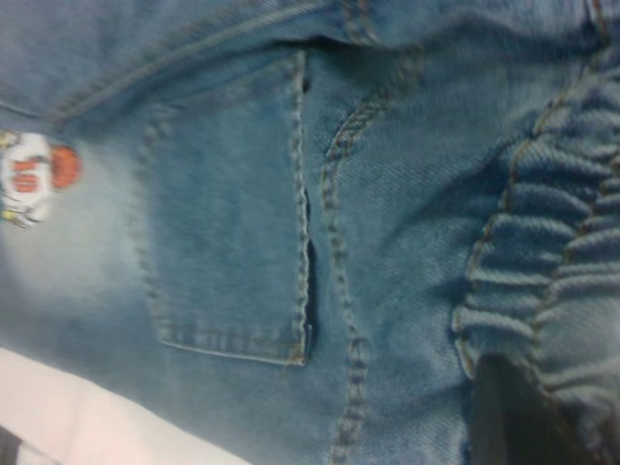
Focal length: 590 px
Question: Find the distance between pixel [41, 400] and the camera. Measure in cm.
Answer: 37.5 centimeters

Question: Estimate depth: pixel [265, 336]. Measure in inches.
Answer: 9.0 inches

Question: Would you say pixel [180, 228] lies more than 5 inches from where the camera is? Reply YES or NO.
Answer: YES

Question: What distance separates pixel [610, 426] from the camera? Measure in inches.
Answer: 3.9 inches

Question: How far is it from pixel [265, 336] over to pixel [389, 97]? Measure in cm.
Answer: 10.2 centimeters

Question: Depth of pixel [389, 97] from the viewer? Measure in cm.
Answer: 18.6 centimeters

